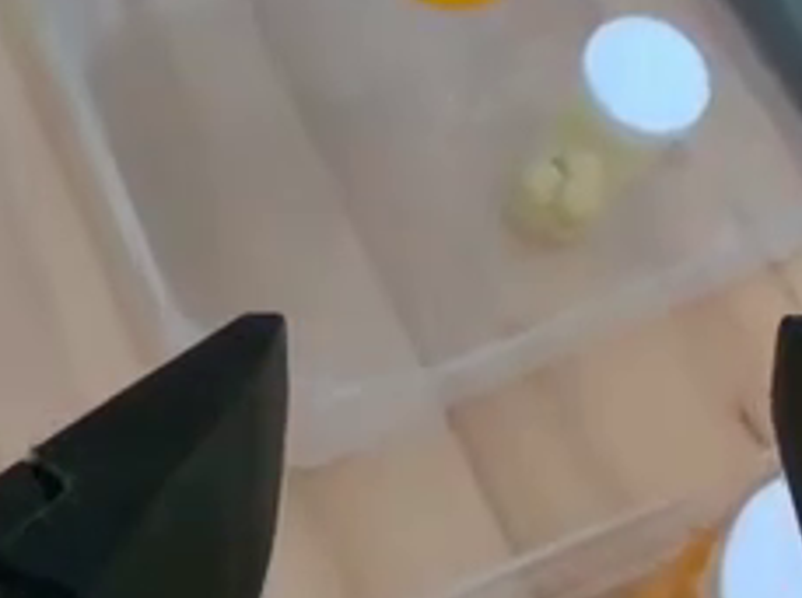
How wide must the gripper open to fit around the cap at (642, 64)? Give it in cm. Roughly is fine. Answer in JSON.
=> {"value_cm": 3}
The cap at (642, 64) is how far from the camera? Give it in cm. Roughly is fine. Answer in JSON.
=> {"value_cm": 23}
